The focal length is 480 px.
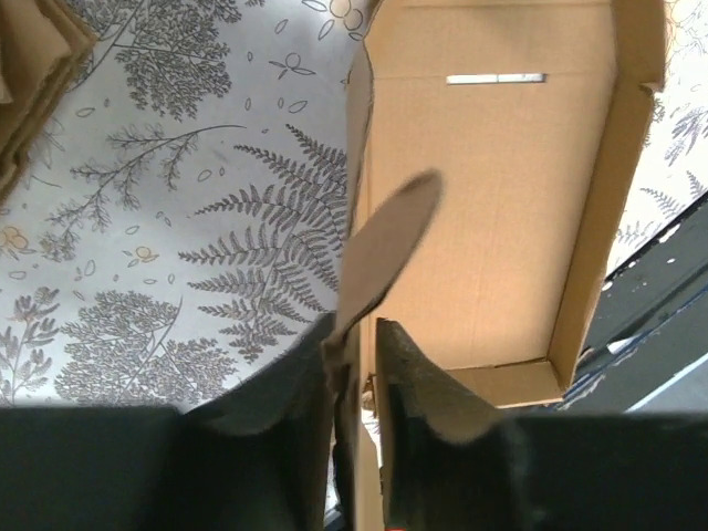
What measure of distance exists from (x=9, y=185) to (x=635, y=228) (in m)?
0.33

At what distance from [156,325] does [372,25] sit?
20.8 centimetres

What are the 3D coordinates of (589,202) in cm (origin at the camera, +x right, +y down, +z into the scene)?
(13.5, -3.6, 27.0)

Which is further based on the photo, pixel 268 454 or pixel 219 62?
pixel 219 62

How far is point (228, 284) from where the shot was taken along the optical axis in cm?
28.1

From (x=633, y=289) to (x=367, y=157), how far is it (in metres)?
0.20

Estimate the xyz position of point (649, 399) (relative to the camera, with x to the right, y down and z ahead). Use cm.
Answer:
(23.5, 10.7, 36.9)

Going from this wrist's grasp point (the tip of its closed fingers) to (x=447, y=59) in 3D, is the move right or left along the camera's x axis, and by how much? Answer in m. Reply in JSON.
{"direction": "right", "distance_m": 0.044}

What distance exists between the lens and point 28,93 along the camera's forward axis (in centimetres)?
16.6

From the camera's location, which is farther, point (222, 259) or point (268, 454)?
point (222, 259)

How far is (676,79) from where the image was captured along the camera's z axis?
0.793ft

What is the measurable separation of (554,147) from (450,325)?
12.7cm

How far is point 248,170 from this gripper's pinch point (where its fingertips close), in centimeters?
13.1

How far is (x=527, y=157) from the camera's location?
0.26 m

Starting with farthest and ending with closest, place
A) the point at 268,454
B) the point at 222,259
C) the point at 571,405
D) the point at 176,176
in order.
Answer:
the point at 571,405 > the point at 222,259 > the point at 176,176 > the point at 268,454

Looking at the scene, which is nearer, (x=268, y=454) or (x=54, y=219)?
(x=268, y=454)

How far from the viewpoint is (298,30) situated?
214 mm

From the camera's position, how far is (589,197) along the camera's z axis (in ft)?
0.88

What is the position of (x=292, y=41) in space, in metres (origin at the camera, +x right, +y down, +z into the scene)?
(-0.028, -0.102, 0.216)

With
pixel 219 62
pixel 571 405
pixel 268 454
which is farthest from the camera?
pixel 571 405

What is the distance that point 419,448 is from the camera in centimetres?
6.4

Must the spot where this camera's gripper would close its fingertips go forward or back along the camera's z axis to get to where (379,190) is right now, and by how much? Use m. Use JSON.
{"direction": "forward", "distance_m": 0.108}

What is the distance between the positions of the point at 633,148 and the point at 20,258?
1.074ft

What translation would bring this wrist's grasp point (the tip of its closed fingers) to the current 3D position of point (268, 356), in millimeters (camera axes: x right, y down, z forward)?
(-57, 39, 163)

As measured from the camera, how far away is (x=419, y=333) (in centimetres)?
31.3

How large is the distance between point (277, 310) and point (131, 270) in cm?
8.6

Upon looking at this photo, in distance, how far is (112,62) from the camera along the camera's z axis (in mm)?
214
